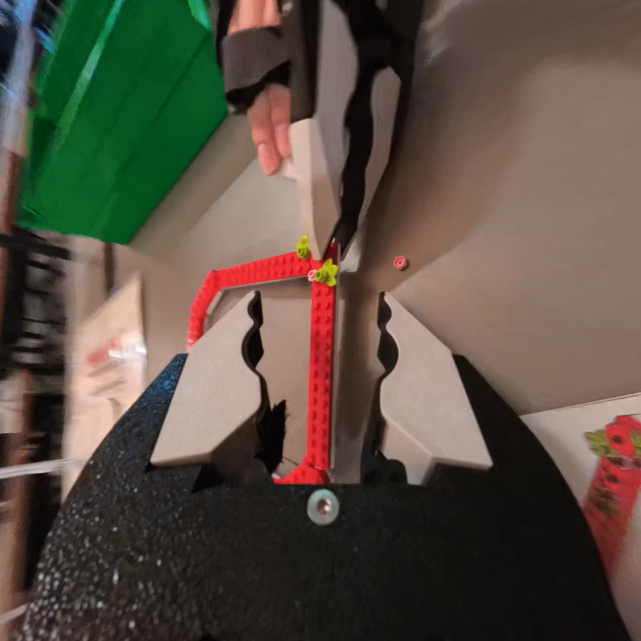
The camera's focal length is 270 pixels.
What's farther from the viewpoint: the loose pink round stud at pixel x=400, y=263 or the surface at x=34, y=2?
A: the loose pink round stud at pixel x=400, y=263
B: the surface at x=34, y=2
Answer: B: the surface at x=34, y=2
the printed instruction sheet at pixel x=611, y=467 further from lens than the green bag at pixel x=115, y=114
A: No
B: Yes
Answer: A: No
What's the depth of the surface at x=299, y=434 in this frame?
A: 18.4 cm
B: 11.1 cm
C: 30.6 cm
Answer: A: 18.4 cm
Pick the farther one: the surface at x=231, y=379 or the surface at x=263, y=98.
A: the surface at x=231, y=379
B: the surface at x=263, y=98
Answer: B: the surface at x=263, y=98
